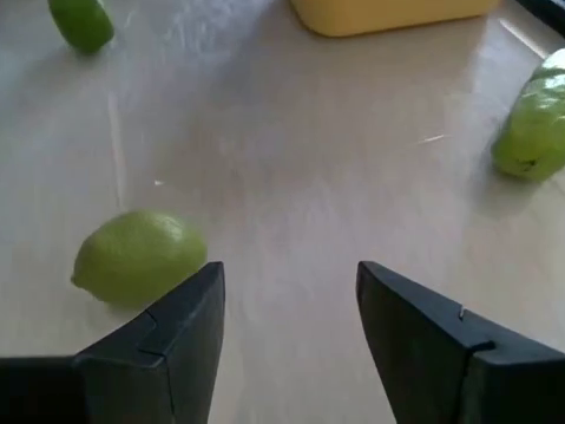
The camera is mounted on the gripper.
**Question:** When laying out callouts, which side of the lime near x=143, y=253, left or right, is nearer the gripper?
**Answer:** right

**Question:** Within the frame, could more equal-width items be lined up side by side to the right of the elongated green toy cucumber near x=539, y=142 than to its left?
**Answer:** no

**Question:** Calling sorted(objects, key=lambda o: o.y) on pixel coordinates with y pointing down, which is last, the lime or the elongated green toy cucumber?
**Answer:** the lime

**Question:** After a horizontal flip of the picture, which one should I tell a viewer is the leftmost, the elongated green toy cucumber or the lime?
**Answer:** the elongated green toy cucumber

